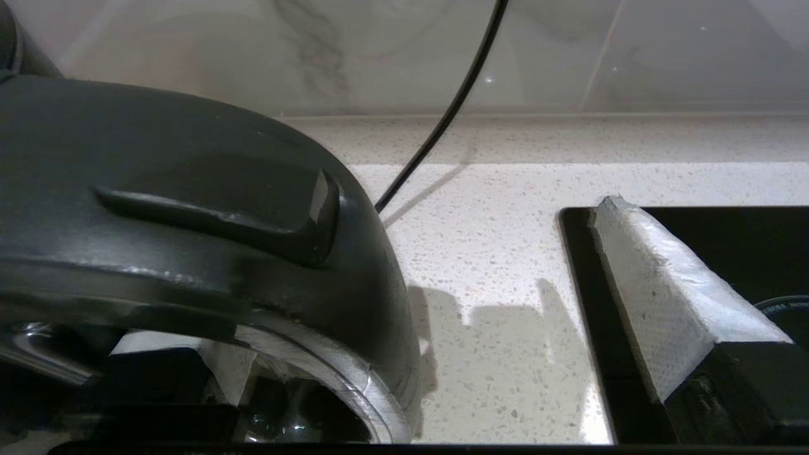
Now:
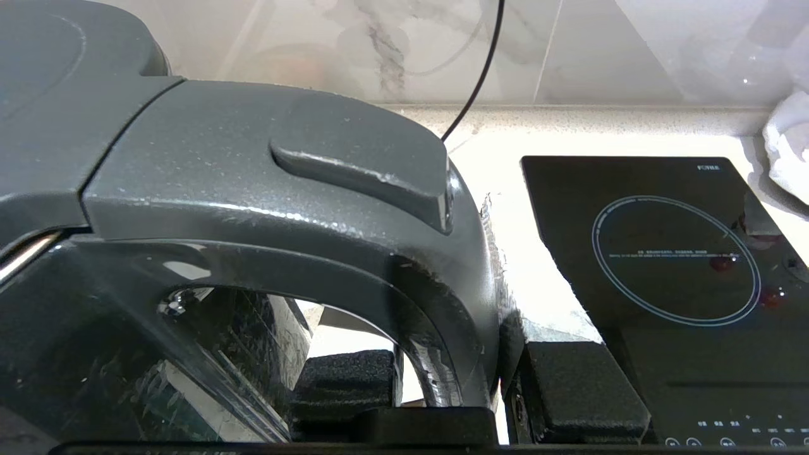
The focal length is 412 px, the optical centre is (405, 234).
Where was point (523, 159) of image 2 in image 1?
[562, 214]
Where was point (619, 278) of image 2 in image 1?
out of view
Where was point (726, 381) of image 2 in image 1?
out of view
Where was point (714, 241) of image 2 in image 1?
out of view
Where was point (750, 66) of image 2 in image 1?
out of view
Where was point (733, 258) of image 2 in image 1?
out of view
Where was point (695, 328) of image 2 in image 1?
out of view
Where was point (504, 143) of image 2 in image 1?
[528, 180]
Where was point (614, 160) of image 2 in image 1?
[726, 215]
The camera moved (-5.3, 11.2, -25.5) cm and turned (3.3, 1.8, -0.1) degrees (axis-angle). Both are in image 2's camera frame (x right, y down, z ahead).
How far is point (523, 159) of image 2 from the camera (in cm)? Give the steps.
In image 1: (562, 214)
Lens distortion: small
With the camera's turn undone = (562, 214) rotated by (-3.3, -1.8, 0.1) degrees = (547, 238)
Parallax in y = 238 − 159 = 79 px
Pixels from centre = 238 − 234 = 4 px
Depth = (focal length × move down − pixels from centre × move ahead) / parallax = (412 × 11.2 − 4 × (-25.5)) / 79 = (4614.4 − (-102)) / 79 = 4716.4 / 79 = 59.7 cm
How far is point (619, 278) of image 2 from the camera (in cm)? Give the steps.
In image 1: out of view, so can't triangulate
Depth ≈ 47.0 cm
